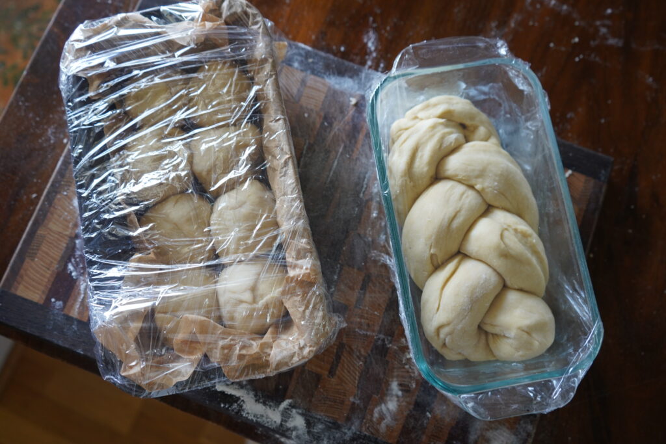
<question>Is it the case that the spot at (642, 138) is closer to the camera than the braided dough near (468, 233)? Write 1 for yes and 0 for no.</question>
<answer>0</answer>
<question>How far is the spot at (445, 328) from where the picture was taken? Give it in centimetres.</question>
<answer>Around 45.7 centimetres.</answer>
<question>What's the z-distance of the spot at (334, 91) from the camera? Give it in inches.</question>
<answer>I'd say 21.5 inches.</answer>
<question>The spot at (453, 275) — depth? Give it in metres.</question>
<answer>Close to 0.460 metres.</answer>
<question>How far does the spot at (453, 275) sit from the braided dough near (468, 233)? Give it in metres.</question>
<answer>Approximately 0.031 metres.</answer>
